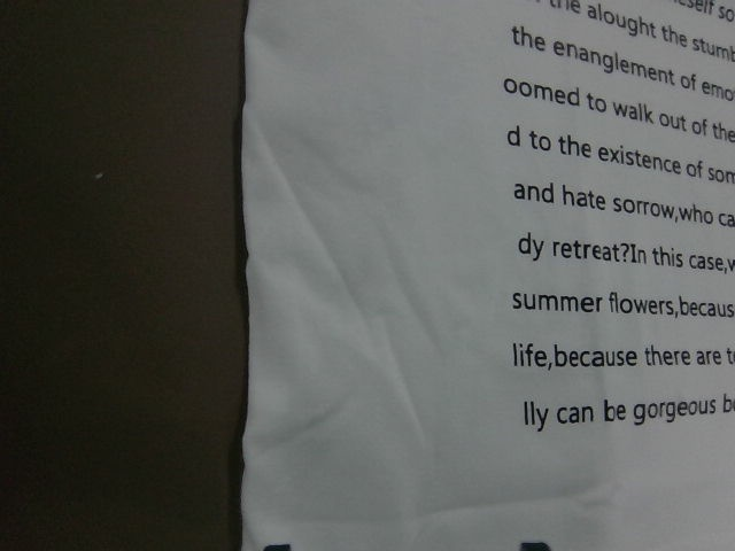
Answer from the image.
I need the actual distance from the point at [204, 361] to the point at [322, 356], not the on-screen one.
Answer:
about 0.038 m
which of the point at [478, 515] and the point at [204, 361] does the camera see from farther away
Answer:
the point at [478, 515]
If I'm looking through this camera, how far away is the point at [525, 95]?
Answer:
about 0.224 m
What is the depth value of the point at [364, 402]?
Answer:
about 0.183 m
